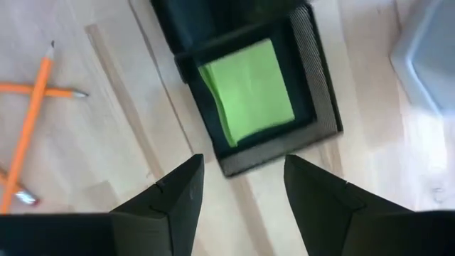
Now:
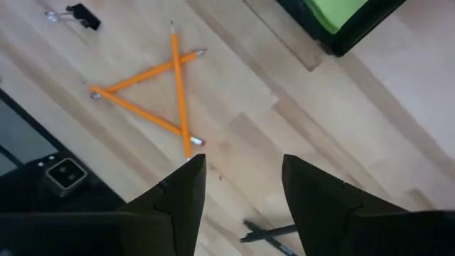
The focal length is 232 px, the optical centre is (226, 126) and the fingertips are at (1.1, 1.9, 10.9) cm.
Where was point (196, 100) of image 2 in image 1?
[50, 149]
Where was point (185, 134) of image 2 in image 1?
[10, 184]
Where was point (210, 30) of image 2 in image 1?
[102, 76]
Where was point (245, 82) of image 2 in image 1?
[124, 150]
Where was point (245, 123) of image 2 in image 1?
[106, 194]
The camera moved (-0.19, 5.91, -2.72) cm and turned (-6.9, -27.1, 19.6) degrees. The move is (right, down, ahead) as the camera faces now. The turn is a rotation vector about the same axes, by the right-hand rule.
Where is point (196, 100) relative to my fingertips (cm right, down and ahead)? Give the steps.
In image 1: (50, 149)
Lens distortion: small
Without the rotation = (50, 149) rotated by (6.9, 27.1, -19.6) degrees = (194, 149)
Disparity in y = 149 - 100 = 49 px
Pixels from centre = 149 - 126 = 23 px
Depth = (focal length * move down - pixels from centre * move ahead) / disparity = (232 * 5.91 - 23 * (-2.72)) / 49 = (1371.12 - (-62.56)) / 49 = 1433.68 / 49 = 29.3 cm
Right of the camera = (x - centre x) * depth / focal length = (196 - 226) * 29.3 / 232 = -3.8 cm
Down from the camera = (y - centre y) * depth / focal length = (100 - 126) * 29.3 / 232 = -3.3 cm
From the fingertips = (right, down, depth) - fingertips = (-3.8, -3.3, 29.3) - (1.1, 1.9, 10.9) = (-4.9, -5.2, 18.4) cm
Would the fingertips close on that exact spot? no
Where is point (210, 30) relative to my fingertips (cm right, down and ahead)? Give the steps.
In image 1: (102, 76)
Lens distortion: small
Without the rotation = (102, 76) rotated by (6.9, 27.1, -19.6) degrees = (206, 77)
Disparity in y = 77 - 30 = 47 px
Pixels from centre = 77 - 126 = -49 px
Depth = (focal length * move down - pixels from centre * move ahead) / disparity = (232 * 5.91 - (-49) * (-2.72)) / 47 = (1371.12 - 133.28) / 47 = 1237.84 / 47 = 26.3 cm
Right of the camera = (x - centre x) * depth / focal length = (210 - 226) * 26.3 / 232 = -1.8 cm
Down from the camera = (y - centre y) * depth / focal length = (30 - 126) * 26.3 / 232 = -10.9 cm
From the fingertips = (right, down, depth) - fingertips = (-1.8, -10.9, 26.3) - (1.1, 1.9, 10.9) = (-2.9, -12.8, 15.4) cm
Would the fingertips close on that exact spot? no
